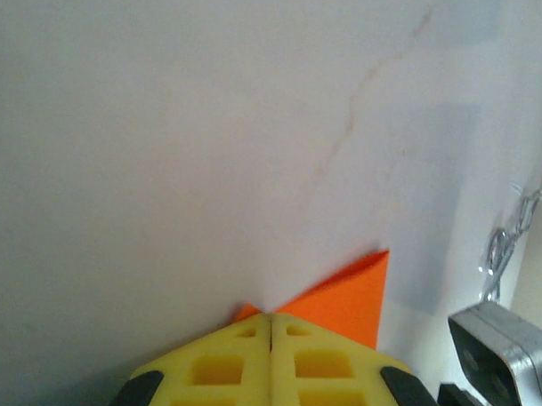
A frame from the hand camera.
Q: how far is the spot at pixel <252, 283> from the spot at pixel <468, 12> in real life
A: 6.5 in.
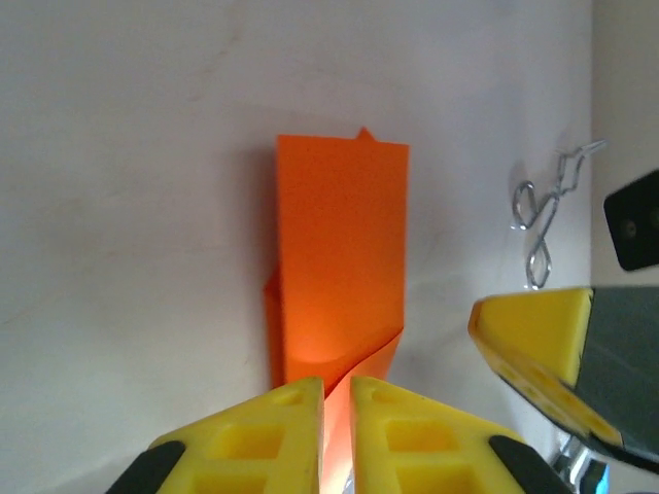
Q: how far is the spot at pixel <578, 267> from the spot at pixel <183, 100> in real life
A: 21.0 in.
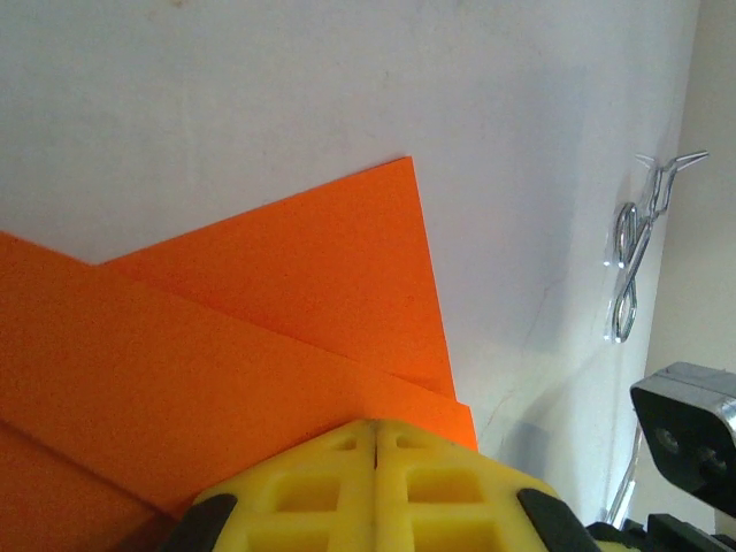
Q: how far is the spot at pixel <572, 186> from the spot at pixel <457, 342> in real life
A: 4.3 in.
